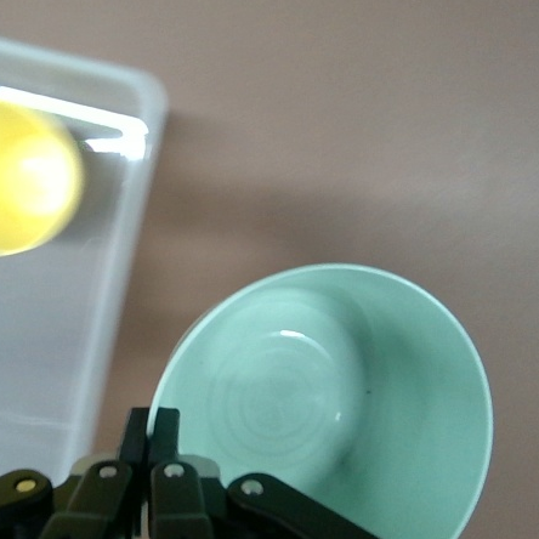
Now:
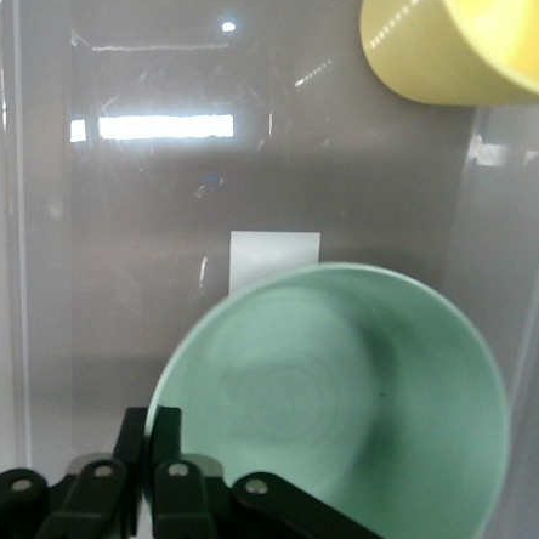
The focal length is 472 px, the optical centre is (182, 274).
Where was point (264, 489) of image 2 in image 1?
on the gripper
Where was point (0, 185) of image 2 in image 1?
out of view
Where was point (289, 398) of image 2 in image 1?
out of view
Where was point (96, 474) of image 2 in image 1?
on the gripper
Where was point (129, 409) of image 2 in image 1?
on the gripper
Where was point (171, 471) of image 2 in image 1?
on the gripper
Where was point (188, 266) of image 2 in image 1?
out of view
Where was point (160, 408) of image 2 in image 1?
on the gripper
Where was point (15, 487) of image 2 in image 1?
on the gripper
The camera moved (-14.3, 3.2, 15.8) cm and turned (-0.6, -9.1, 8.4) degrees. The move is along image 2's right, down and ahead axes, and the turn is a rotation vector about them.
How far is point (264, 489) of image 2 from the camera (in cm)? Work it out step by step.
Match in image 1: it moves with the camera, so can't triangulate
Depth by eye ≈ 10.8 cm
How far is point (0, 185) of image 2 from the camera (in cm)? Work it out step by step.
Match in image 1: out of view, so can't triangulate
Depth by eye ≈ 19.2 cm
